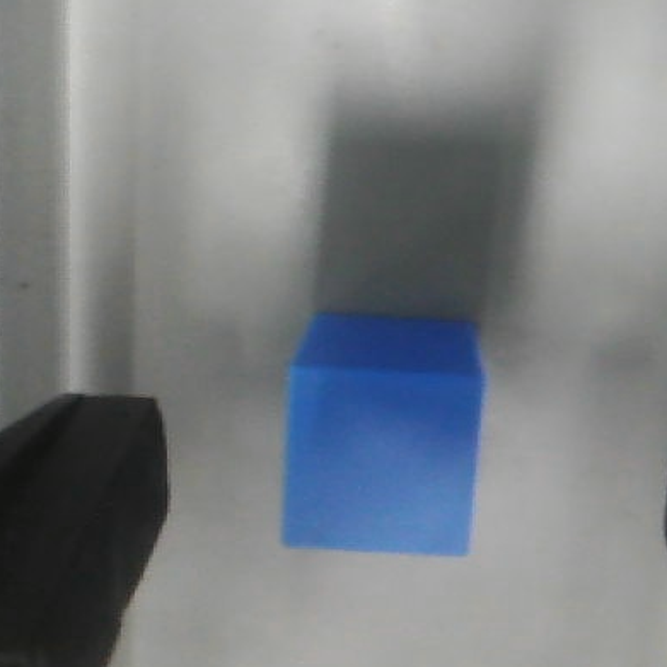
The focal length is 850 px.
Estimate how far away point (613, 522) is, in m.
0.195
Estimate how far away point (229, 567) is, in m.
0.197
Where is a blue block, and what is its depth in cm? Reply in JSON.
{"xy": [386, 389], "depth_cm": 15.3}
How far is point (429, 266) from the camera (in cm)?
18.0
